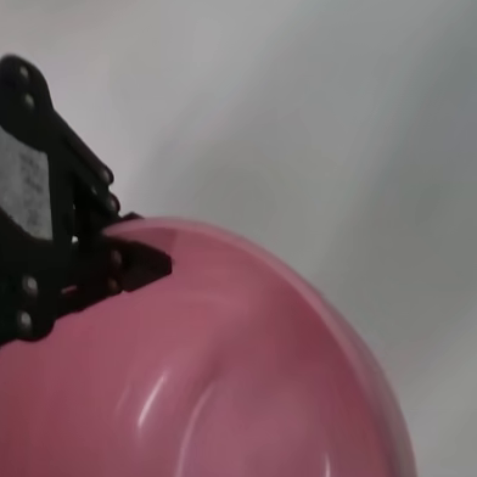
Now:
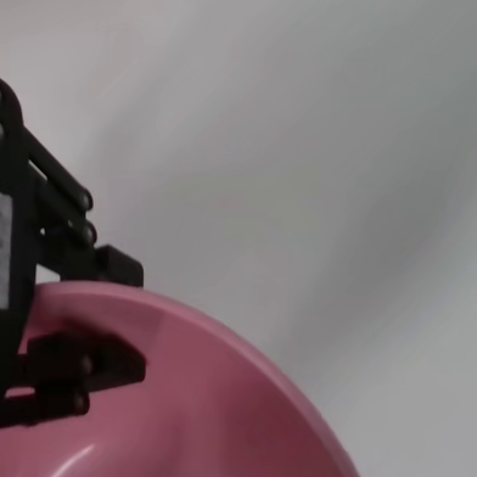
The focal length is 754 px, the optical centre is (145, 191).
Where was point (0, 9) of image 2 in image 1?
[54, 39]
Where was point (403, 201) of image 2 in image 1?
[424, 176]
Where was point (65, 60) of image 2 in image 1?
[112, 78]
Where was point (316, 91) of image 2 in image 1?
[338, 85]
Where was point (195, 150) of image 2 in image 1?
[232, 147]
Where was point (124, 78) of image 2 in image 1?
[165, 89]
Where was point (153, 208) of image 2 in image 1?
[199, 203]
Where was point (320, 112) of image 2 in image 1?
[343, 103]
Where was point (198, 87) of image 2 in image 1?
[232, 90]
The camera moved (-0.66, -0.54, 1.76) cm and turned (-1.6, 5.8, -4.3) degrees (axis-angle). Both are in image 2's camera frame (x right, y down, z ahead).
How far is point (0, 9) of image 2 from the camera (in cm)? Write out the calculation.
In image 1: (54, 39)
Lens distortion: small
Without the rotation = (54, 39) rotated by (1.6, -5.8, 4.3) degrees = (-13, 5)
Disparity in x = -13 - 0 = -13 px
Pixels from centre = -13 - 145 = -158 px
Depth = (focal length * move right - pixels from centre * move ahead) / disparity = (754 * (-0.66) - (-158) * 1.76) / (-13) = (-497.64 - (-278.08)) / (-13) = -219.56 / (-13) = 16.9 cm
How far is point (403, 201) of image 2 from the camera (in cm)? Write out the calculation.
In image 1: (424, 176)
Lens distortion: small
Without the rotation = (424, 176) rotated by (1.6, -5.8, 4.3) degrees = (341, 173)
Disparity in x = 341 - 403 = -62 px
Pixels from centre = 341 - 145 = 196 px
Depth = (focal length * move right - pixels from centre * move ahead) / disparity = (754 * (-0.66) - 196 * 1.76) / (-62) = (-497.64 - 344.96) / (-62) = -842.6 / (-62) = 13.6 cm
